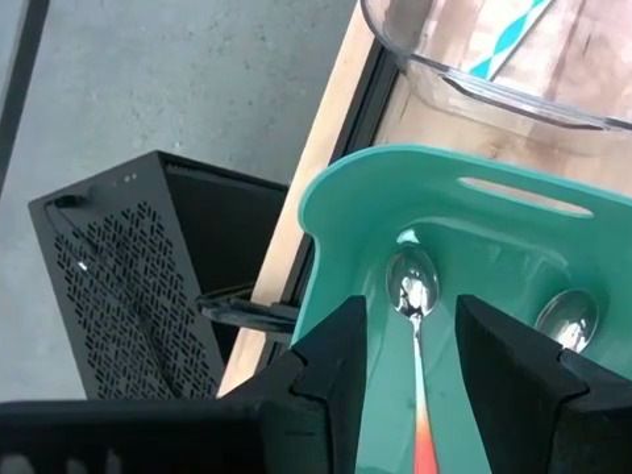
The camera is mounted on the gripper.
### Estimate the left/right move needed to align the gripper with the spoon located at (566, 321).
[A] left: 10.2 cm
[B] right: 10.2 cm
B

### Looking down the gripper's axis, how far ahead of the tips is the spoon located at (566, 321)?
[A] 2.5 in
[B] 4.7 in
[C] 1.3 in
B

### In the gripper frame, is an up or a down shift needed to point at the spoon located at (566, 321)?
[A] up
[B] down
B

